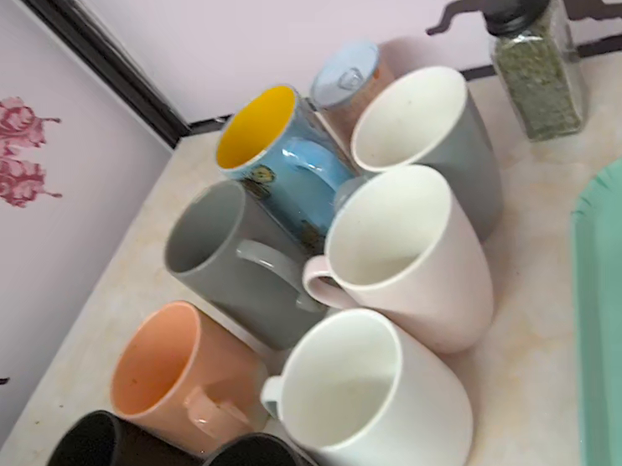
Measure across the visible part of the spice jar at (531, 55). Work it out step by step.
Physical size ≈ 5.1 cm
Edge pixels: (495, 66), (573, 43)
Apparent size = √((573 − 495)² + (66 − 43)²) = 81 px
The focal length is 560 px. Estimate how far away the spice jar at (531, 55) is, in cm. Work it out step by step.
Distance = focal length × physical size ÷ apparent size = 560 × 5.1 ÷ 81 = 35.3 cm
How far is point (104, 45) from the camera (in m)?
0.758
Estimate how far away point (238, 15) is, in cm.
63.2
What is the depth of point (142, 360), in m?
0.437
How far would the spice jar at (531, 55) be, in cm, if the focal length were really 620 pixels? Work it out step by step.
Distance = focal length × physical size ÷ apparent size = 620 × 5.1 ÷ 81 = 39.0 cm
